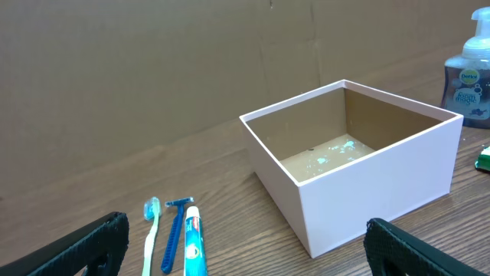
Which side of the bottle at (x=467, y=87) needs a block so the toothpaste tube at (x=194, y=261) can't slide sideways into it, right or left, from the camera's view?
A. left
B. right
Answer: A
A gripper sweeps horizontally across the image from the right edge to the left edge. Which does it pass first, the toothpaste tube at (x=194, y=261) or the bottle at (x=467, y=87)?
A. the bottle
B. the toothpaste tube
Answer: A
